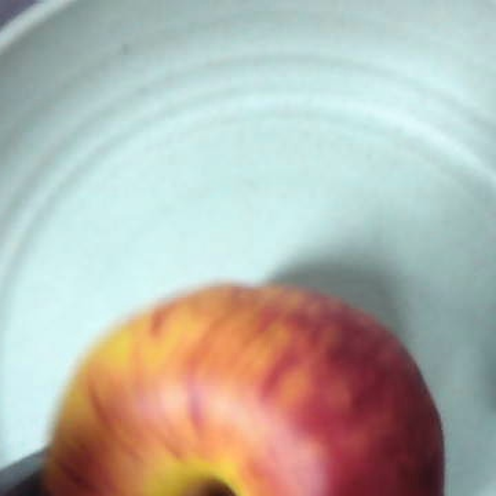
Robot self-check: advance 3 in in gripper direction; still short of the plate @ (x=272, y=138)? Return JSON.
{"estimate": false}
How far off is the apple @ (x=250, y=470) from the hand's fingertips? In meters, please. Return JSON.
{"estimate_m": 0.051}
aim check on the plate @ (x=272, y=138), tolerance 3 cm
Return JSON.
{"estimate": false}
